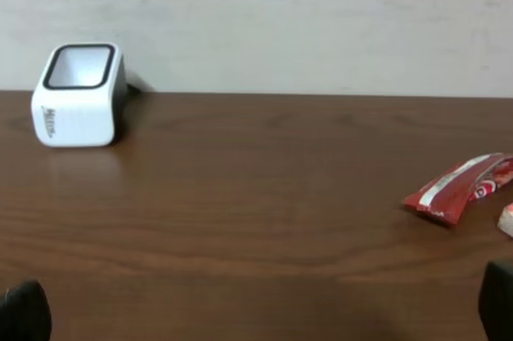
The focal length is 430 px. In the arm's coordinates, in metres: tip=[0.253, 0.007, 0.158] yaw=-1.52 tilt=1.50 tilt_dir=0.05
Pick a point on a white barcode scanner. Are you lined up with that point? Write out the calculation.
White barcode scanner: pixel (82, 88)
Spot straight below the gripper: below the image
Offset right in the image ≈ -0.187 m
Offset up in the image ≈ 0.373 m
Image right, in the arm's axes = (cos(yaw), sin(yaw)) = (cos(-1.52), sin(-1.52)) = (0.051, -0.999)
Image up, in the arm's axes = (-sin(yaw), cos(yaw)) = (0.999, 0.051)
Move = offset right * image right + offset up * image up = -0.187 * (0.051, -0.999) + 0.373 * (0.999, 0.051) = (0.363, 0.206) m
Goal = tip + move = (0.253, 0.007) + (0.363, 0.206) = (0.616, 0.213) m
Distance to move = sqrt(0.363^2 + 0.206^2) = 0.417 m
Lined up (within 0.02 m)? 0.417 >= 0.02, so no
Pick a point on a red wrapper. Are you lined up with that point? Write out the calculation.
Red wrapper: pixel (475, 177)
Spot straight below the gripper: below the image
Offset right in the image ≈ 0.201 m
Offset up in the image ≈ 0.262 m
Image right, in the arm's axes = (cos(yaw), sin(yaw)) = (cos(-1.52), sin(-1.52)) = (0.051, -0.999)
Image up, in the arm's axes = (-sin(yaw), cos(yaw)) = (0.999, 0.051)
Move = offset right * image right + offset up * image up = 0.201 * (0.051, -0.999) + 0.262 * (0.999, 0.051) = (0.272, -0.187) m
Goal = tip + move = (0.253, 0.007) + (0.272, -0.187) = (0.525, -0.180) m
Distance to move = sqrt(0.272^2 + (-0.187)^2) = 0.330 m
Lined up (within 0.02 m)? 0.330 >= 0.02, so no
